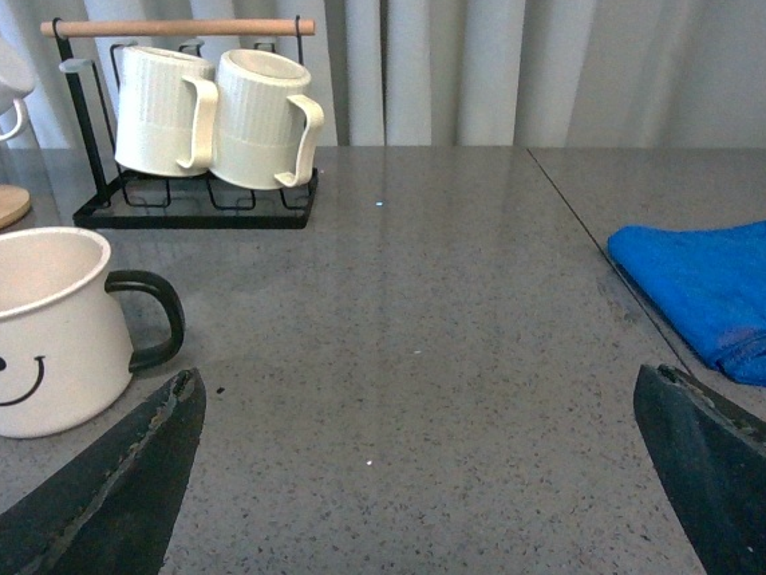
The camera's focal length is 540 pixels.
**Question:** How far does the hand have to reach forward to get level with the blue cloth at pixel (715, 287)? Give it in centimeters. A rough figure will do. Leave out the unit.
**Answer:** 24

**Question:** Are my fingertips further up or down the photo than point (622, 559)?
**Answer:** up

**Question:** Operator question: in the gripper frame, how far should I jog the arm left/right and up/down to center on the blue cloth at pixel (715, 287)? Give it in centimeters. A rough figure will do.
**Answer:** 24 to the right, then 14 down

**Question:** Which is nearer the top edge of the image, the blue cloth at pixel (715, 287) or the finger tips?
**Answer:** the blue cloth at pixel (715, 287)

